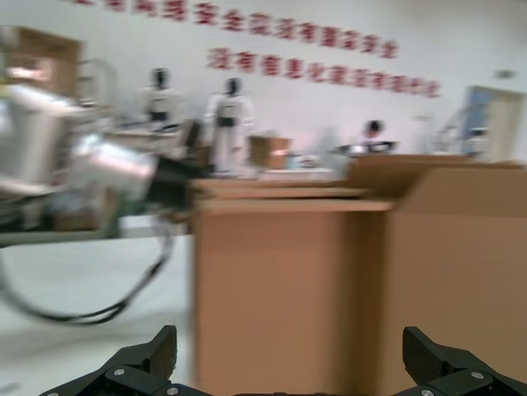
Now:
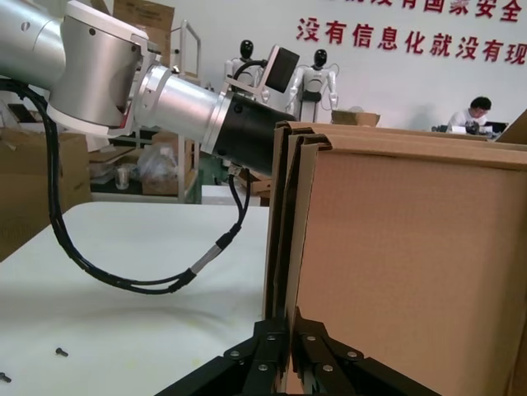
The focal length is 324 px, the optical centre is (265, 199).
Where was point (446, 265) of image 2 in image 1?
[302, 270]
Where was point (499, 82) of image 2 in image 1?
[386, 107]
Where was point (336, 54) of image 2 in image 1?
[247, 81]
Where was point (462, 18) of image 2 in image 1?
[352, 53]
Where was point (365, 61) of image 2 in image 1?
[274, 88]
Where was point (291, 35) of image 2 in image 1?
[202, 64]
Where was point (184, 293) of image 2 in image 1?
[119, 321]
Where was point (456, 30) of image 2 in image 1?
[348, 63]
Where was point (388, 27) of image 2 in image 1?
[291, 59]
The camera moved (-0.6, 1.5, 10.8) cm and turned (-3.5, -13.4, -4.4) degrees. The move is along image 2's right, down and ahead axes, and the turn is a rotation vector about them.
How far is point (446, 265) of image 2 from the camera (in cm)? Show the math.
Same point in image 1: (302, 270)
Lens distortion: small
Without the rotation = (302, 270) rotated by (3.5, 13.4, 4.4) degrees = (376, 258)
Shift in x = 376 - 446 = -70 px
Pixels from centre = 376 - 265 = 111 px
Depth = (focal length × move right - pixels from centre × move ahead) / shift = (324 × (-0.6) - 111 × 10.8) / (-70) = (-194.4 - 1198.8) / (-70) = -1393.2 / (-70) = 19.9 cm
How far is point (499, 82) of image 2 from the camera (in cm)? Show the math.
Same point in image 1: (386, 107)
Lens distortion: small
Without the rotation = (386, 107) rotated by (3.5, 13.4, 4.4) degrees = (495, 86)
Shift in x = 495 - 499 = -4 px, too small to triangulate
Depth ≈ 427.4 cm
